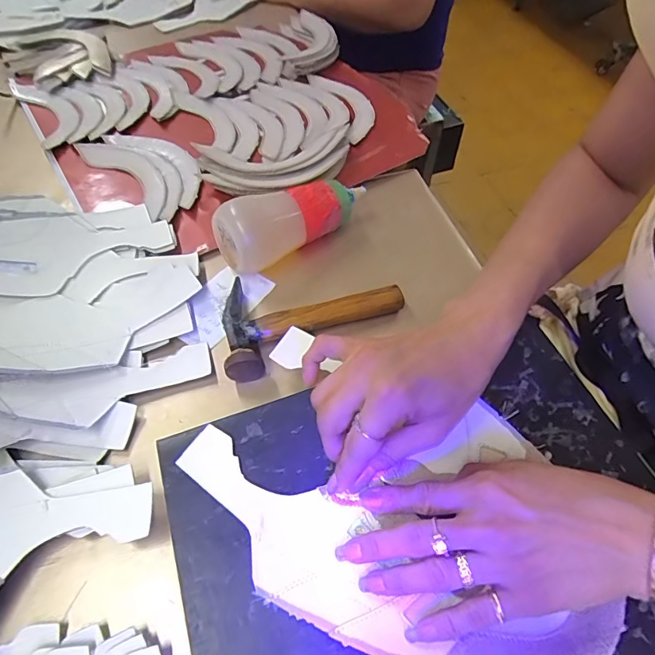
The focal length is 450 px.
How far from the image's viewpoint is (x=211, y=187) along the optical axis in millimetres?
463

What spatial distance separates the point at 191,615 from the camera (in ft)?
0.827

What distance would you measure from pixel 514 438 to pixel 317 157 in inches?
13.38

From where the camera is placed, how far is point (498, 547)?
0.230 metres

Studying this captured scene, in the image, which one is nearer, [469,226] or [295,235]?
[295,235]

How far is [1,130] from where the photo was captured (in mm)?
526

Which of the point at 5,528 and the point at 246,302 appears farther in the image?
the point at 246,302

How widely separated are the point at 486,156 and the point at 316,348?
168.5 centimetres

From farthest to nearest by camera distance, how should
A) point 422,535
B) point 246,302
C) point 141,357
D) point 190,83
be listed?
1. point 190,83
2. point 246,302
3. point 141,357
4. point 422,535

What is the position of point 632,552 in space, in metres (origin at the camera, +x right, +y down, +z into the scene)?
(0.146, 0.108, 0.216)

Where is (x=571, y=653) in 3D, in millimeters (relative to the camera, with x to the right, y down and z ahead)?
(126, 169, 235)

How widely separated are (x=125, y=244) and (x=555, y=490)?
1.295 feet

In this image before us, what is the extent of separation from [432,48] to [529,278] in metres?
0.697

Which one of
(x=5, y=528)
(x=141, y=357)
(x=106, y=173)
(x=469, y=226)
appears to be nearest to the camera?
(x=5, y=528)

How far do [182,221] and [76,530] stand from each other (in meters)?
0.287

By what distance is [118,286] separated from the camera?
1.283 feet

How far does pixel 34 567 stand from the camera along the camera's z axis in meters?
0.283

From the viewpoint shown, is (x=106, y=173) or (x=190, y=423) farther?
(x=106, y=173)

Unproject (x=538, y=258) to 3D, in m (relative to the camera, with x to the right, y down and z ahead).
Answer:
(0.146, -0.048, 0.309)

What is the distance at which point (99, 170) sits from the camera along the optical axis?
1.591ft

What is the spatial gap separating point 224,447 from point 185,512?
4.5cm

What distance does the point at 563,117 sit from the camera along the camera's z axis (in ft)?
6.053

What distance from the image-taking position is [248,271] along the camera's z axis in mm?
401
